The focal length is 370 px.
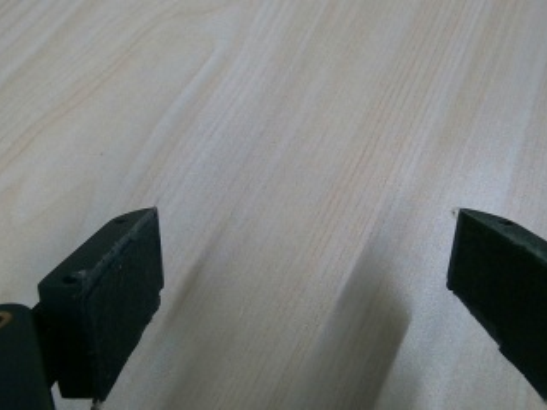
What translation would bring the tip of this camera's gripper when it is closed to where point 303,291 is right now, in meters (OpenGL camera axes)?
(0.000, -0.020, -0.004)

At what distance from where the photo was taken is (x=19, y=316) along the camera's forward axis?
0.201 ft

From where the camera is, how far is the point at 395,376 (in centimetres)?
11.0

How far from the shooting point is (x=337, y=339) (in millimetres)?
113

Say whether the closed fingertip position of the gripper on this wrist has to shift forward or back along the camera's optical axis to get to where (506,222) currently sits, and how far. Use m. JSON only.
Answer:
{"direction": "back", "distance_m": 0.031}

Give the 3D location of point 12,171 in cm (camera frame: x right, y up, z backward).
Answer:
(-9.0, 1.1, -12.7)

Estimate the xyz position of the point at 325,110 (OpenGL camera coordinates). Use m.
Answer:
(0.020, 0.036, -0.141)

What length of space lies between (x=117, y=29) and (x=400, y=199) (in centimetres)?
13.0

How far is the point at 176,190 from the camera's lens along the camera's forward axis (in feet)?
0.419

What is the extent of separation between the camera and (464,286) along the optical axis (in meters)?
0.088

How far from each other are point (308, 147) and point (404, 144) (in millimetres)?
36

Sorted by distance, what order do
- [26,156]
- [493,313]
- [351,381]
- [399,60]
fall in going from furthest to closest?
[399,60], [26,156], [351,381], [493,313]

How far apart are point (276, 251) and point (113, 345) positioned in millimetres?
61

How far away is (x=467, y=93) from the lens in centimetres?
14.7

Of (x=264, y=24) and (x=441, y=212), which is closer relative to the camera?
(x=441, y=212)

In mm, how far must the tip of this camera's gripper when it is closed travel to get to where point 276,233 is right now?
14

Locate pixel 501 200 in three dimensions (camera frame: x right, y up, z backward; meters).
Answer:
(0.082, 0.001, -0.132)

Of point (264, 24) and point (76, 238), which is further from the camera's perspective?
point (264, 24)

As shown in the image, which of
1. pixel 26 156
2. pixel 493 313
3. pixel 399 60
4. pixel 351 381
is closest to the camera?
pixel 493 313

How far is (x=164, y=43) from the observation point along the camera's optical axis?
14.9 cm

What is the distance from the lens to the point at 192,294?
11.6 centimetres

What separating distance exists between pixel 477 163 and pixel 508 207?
0.019m

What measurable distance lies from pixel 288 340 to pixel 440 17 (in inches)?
5.85

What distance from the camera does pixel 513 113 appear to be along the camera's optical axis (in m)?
0.145

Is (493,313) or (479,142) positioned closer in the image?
(493,313)

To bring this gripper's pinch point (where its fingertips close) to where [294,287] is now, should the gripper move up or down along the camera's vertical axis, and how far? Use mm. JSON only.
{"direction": "down", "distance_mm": 19}
